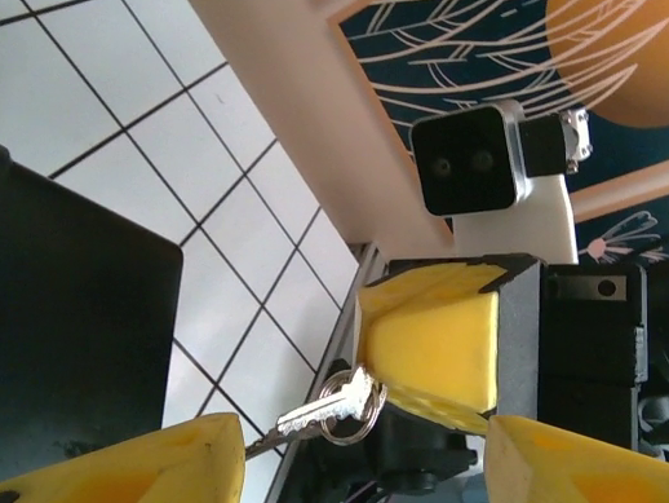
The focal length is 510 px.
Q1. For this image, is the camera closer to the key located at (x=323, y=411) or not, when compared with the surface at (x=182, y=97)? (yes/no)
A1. yes

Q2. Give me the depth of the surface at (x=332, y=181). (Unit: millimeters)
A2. approximately 698 mm

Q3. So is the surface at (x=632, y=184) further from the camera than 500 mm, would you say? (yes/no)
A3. yes

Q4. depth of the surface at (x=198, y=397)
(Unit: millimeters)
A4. approximately 408 mm

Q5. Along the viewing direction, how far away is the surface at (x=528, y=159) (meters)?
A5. approximately 0.196 m

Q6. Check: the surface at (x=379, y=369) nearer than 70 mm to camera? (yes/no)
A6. no

